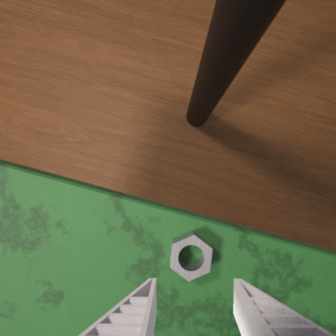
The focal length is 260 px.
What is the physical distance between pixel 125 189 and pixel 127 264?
885 mm

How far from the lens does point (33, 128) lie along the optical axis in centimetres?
110.5

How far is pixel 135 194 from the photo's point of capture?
109.3 centimetres

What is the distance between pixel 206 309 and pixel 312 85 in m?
1.163

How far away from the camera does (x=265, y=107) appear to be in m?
1.096

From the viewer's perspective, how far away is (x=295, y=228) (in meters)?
1.081

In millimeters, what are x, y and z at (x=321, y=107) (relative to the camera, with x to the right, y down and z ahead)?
(666, -259, 1093)

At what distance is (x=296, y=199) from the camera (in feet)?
3.558

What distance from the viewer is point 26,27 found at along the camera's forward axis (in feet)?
3.662

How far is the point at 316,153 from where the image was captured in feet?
3.571

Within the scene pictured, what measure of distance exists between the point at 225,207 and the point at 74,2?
109.1 centimetres

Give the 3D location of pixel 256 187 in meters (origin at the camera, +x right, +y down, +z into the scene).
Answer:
(0.380, 0.082, 1.088)

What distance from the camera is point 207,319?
0.718 ft

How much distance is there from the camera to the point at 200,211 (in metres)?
1.088

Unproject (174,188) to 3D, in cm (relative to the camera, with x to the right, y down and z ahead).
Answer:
(2.9, 8.9, 109.1)

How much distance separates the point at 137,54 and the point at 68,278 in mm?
1061
